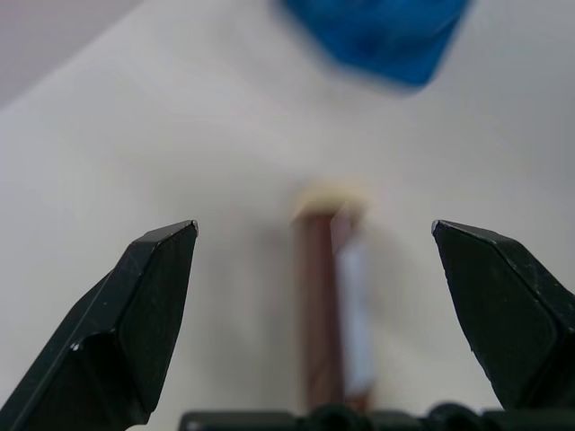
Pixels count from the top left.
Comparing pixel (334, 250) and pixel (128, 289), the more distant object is pixel (334, 250).
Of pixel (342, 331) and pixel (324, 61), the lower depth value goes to pixel (342, 331).
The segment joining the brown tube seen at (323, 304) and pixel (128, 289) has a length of 3.8 inches.
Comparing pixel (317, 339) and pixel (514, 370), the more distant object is pixel (317, 339).
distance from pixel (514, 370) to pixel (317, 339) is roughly 3.3 inches
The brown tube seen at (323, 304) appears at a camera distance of 5.8 inches.
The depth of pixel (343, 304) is 5.5 inches.
